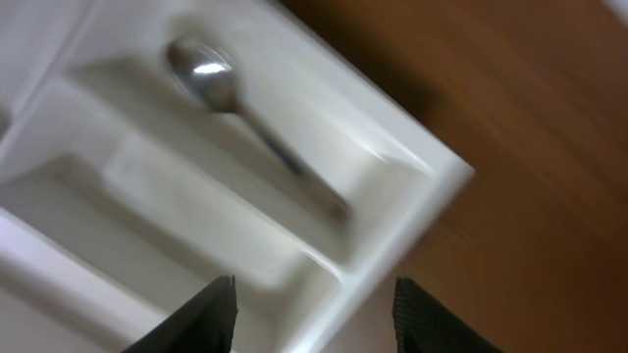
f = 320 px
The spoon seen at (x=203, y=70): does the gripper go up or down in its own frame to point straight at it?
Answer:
up
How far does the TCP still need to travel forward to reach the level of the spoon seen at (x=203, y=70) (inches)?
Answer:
7.3 in
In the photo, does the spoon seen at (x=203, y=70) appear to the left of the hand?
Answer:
yes
